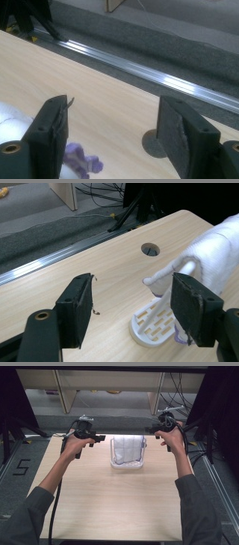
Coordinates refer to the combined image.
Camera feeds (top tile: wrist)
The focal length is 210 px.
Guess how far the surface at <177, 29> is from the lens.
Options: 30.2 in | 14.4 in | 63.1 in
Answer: 63.1 in
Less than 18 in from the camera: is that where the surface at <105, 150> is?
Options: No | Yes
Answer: Yes
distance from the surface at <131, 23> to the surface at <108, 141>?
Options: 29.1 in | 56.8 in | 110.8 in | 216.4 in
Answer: 56.8 in
